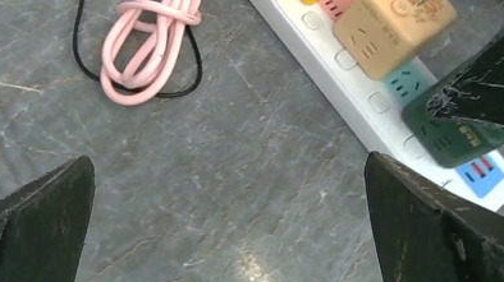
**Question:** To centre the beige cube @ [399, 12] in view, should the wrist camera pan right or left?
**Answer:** Right.

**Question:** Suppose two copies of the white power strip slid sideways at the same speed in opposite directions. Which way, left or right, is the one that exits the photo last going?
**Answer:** Left.

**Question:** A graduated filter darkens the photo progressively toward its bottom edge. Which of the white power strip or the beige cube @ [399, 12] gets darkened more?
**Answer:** The white power strip.

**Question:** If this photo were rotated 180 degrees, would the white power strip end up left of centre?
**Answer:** Yes.

